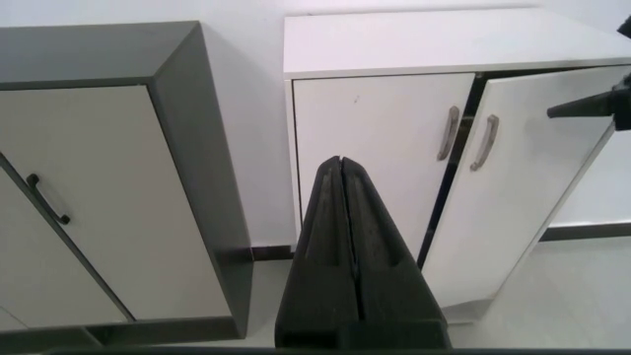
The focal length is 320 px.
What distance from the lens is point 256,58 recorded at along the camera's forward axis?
2.340ft

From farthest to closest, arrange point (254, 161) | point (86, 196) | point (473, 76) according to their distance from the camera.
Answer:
point (254, 161) → point (86, 196) → point (473, 76)

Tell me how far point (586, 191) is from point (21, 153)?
1.474 m

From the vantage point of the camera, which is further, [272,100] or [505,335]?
[505,335]

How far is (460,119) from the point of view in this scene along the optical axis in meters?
0.515

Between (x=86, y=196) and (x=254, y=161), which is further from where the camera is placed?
(x=254, y=161)

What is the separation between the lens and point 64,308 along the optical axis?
78.2cm

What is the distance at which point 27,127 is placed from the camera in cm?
47.1

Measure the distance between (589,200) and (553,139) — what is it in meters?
0.766

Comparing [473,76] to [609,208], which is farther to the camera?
[609,208]

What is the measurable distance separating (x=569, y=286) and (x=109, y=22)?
1.483m

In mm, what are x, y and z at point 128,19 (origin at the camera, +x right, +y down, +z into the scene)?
(-371, -326, 635)

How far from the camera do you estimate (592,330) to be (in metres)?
0.979

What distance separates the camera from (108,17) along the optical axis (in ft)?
2.070

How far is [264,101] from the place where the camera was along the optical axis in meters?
0.780

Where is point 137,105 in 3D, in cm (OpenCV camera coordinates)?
(-25.5, -11.2, 46.0)

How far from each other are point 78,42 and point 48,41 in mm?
53

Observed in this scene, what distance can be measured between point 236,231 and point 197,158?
1.149 ft

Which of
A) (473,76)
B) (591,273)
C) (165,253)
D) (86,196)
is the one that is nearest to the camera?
(473,76)

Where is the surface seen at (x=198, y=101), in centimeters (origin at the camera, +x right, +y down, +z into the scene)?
(-22.9, -16.1, 63.0)

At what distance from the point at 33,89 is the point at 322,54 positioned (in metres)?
0.407

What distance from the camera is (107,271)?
702mm

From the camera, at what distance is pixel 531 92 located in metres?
0.491
